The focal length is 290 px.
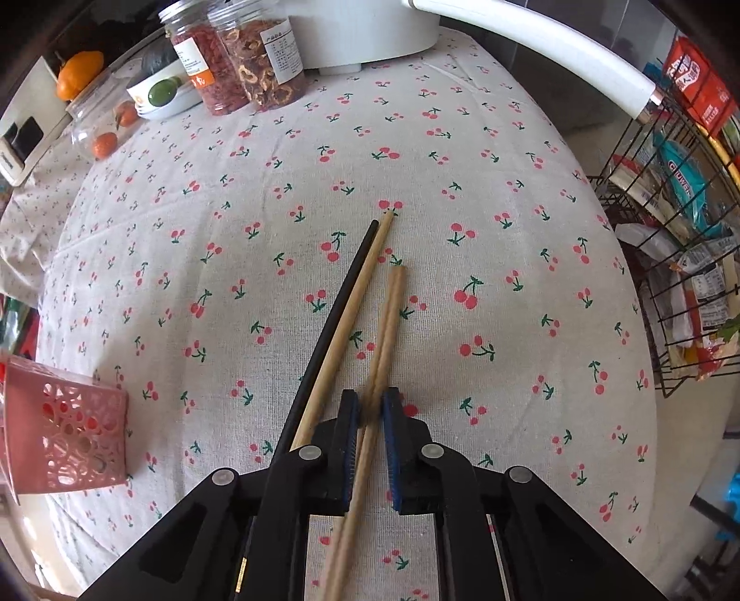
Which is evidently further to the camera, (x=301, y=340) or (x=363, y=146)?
(x=363, y=146)

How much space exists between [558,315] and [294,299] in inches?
5.51

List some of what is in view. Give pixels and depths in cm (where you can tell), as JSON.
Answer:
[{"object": "basket", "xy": [65, 430]}, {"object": "black chopstick", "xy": [333, 315], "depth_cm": 13.8}, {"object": "wooden chopstick", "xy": [391, 305], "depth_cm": 13.4}]

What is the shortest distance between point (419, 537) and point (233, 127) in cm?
32.3

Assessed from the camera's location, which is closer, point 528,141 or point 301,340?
point 301,340

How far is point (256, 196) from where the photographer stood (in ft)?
0.532

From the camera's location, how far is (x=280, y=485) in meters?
0.063

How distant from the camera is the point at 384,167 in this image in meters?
0.160

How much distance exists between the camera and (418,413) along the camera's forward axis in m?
0.124

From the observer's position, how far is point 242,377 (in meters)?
0.133

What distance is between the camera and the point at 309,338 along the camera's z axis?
0.448ft

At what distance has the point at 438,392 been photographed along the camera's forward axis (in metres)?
0.125

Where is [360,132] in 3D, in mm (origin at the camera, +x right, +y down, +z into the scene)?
(-9, -138, 170)

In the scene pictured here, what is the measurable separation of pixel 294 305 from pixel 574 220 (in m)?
0.179

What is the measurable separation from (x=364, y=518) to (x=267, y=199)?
18.8 centimetres

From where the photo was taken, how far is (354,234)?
149 mm

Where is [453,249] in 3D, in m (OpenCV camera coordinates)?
(0.043, -0.040, 0.143)

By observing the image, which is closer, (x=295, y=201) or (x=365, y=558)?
(x=365, y=558)
